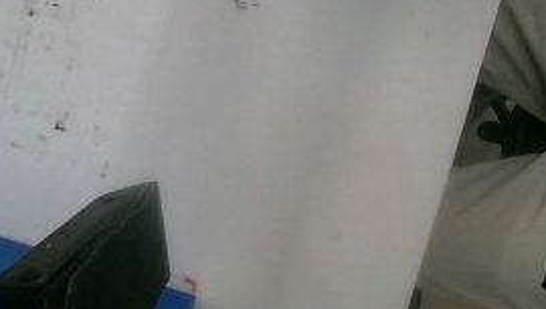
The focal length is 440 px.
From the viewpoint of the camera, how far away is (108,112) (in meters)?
0.303

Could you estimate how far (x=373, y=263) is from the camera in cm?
28.5

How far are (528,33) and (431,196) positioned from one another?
24.1 centimetres

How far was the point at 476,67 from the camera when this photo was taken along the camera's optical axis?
28.1cm

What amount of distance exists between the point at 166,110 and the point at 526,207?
0.339 m

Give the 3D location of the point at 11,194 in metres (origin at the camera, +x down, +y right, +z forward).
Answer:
(0.028, -0.174, 0.309)

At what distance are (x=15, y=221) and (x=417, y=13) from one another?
30.1cm

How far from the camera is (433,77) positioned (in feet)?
0.931

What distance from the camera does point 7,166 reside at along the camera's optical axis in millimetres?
310

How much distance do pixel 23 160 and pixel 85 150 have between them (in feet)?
0.141

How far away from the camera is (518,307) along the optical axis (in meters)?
0.420

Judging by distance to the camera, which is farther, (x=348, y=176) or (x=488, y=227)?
(x=488, y=227)

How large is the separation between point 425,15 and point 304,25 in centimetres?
7.9

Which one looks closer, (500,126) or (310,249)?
(310,249)

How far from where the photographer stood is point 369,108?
287 millimetres

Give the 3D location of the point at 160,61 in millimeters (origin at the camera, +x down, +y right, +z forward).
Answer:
(-60, -72, 301)

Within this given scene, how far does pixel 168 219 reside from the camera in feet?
0.979

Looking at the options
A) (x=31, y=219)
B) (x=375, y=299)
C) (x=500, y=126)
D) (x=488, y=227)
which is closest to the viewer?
(x=375, y=299)

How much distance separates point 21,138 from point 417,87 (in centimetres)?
26.5

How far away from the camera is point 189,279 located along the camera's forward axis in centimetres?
29.7

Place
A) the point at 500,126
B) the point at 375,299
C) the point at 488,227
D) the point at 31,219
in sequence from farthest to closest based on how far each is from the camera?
the point at 500,126
the point at 488,227
the point at 31,219
the point at 375,299

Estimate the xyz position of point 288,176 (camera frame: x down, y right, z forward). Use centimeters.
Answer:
(1.5, 1.1, 29.2)
